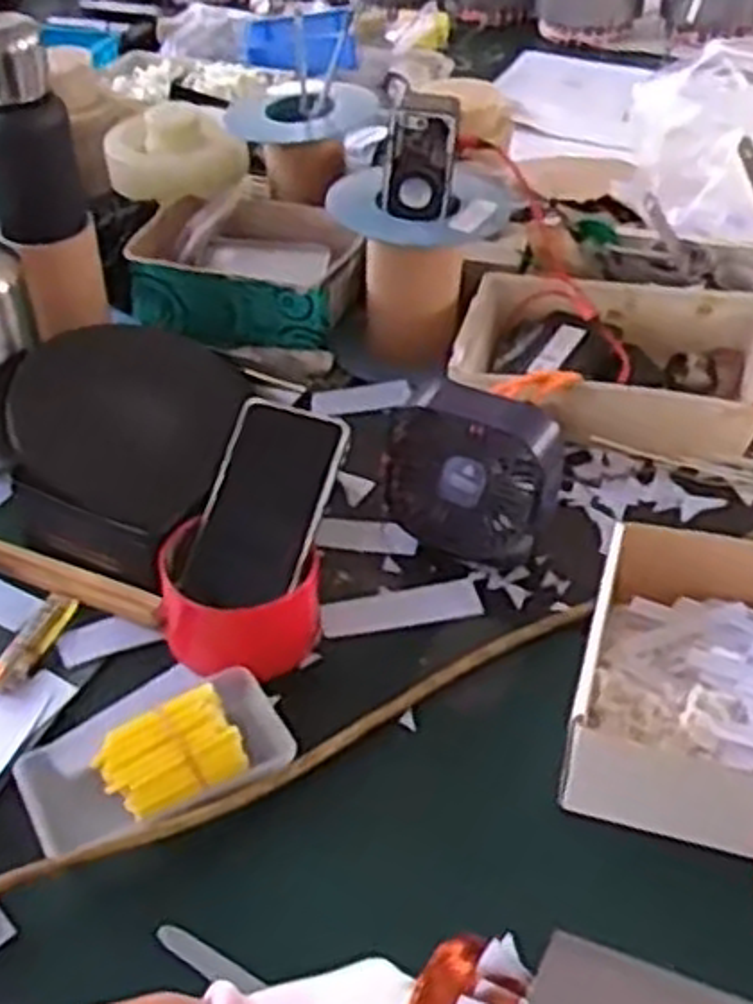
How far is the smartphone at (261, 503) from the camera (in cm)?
73.3
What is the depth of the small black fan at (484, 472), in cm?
79.9
